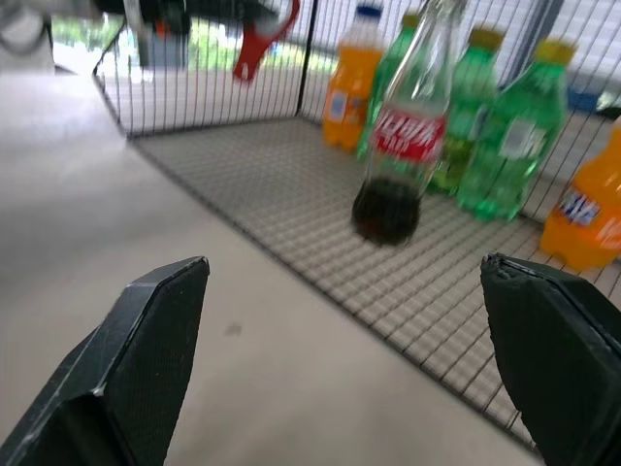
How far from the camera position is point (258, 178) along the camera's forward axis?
0.386 metres

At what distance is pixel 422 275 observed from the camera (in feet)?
0.951

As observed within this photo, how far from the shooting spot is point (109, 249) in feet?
0.860

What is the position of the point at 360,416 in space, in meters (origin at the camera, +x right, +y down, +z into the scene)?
(0.027, 0.089, 0.186)

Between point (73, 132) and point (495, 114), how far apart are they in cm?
43.1

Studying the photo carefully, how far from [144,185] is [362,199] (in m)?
0.193

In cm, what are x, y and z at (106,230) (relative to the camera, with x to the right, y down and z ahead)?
(-14.7, -0.2, 27.9)

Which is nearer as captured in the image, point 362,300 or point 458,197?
point 362,300

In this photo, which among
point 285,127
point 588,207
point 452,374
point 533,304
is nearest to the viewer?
point 533,304

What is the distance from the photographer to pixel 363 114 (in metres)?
0.439

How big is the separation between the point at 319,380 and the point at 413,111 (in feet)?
0.595

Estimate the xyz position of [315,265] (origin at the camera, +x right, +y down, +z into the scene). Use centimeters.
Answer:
(0.7, 2.4, 28.0)

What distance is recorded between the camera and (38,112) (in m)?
0.453

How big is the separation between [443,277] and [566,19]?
2.044 ft

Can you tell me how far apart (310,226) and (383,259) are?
0.067 m

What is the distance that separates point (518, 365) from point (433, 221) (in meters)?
0.293

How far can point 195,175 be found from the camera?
0.369 m

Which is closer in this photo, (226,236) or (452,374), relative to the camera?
(452,374)

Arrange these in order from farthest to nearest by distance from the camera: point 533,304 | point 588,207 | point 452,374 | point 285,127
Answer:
point 285,127 → point 588,207 → point 452,374 → point 533,304

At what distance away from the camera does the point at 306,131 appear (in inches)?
20.56

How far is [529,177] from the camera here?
0.339 m

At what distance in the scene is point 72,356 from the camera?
6.2 centimetres

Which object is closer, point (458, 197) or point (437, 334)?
point (437, 334)
